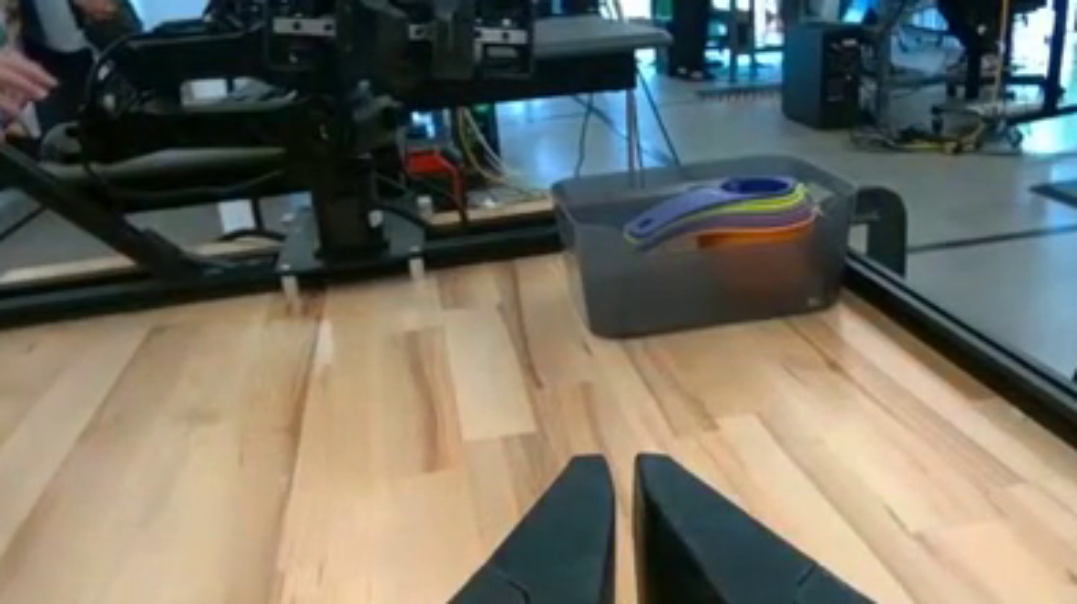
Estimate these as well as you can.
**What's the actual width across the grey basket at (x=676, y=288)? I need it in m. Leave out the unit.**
0.195

